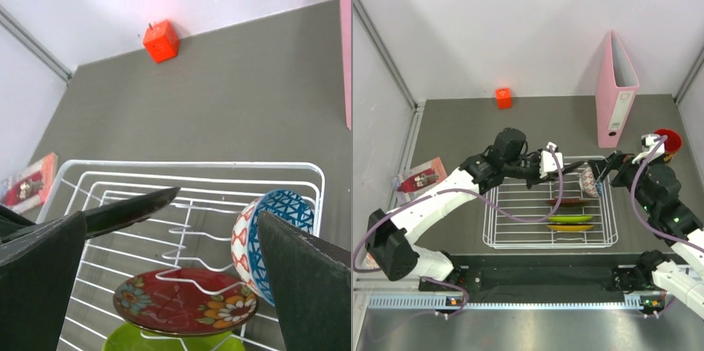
The lateral move that lines the hand up with the patterned bowl near 284,208 is 0.12m to the right.
In the gripper's forward direction, the gap from the tips to the patterned bowl near 284,208 measures 0.09m.
